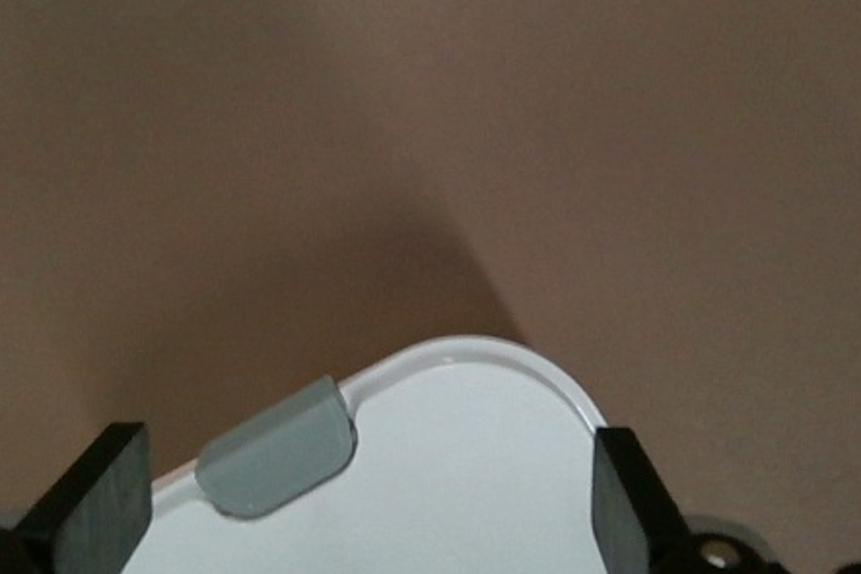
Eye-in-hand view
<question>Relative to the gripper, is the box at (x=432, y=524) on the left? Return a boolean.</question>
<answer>False</answer>
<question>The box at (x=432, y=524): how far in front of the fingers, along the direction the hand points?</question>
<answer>125 mm</answer>
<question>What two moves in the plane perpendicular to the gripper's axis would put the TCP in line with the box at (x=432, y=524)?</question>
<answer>16 mm to the right / 84 mm down</answer>
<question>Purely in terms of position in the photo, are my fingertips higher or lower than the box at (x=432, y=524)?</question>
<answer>Higher</answer>
